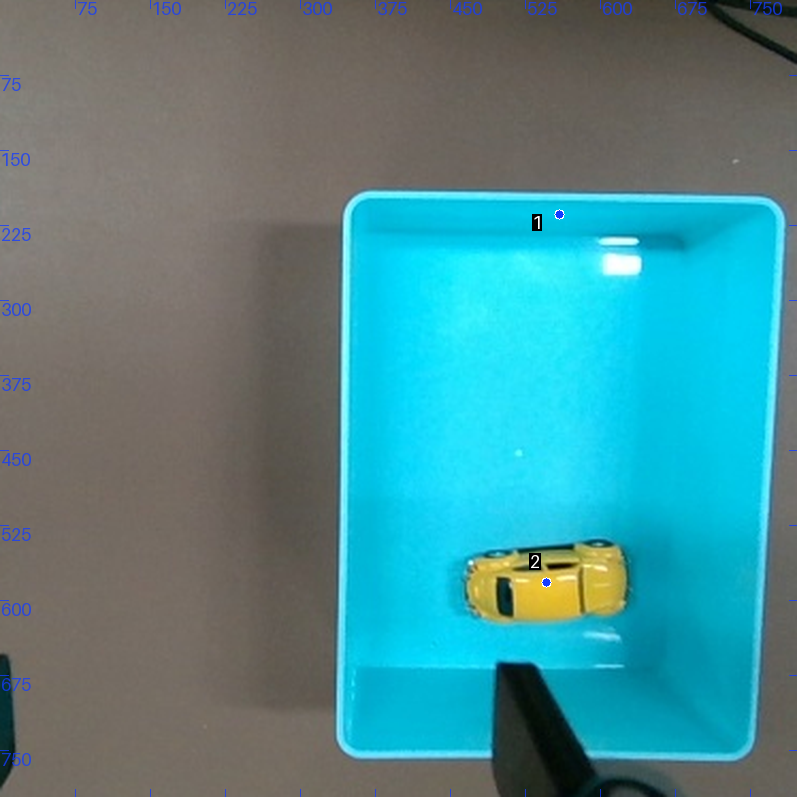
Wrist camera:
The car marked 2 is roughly 4.9 centimeters across.
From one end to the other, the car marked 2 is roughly 10.5 centimeters.
